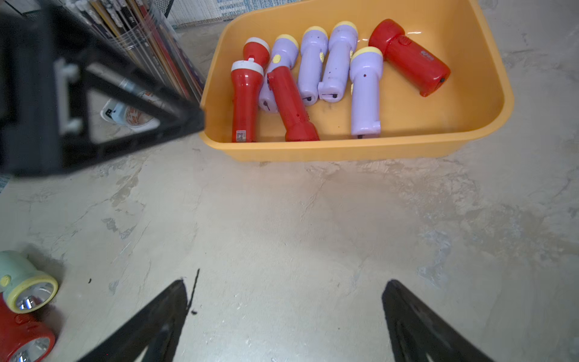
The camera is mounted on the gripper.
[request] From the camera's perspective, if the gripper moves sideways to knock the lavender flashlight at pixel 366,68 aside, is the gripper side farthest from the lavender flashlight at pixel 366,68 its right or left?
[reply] left
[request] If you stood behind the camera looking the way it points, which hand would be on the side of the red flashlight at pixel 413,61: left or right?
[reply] right
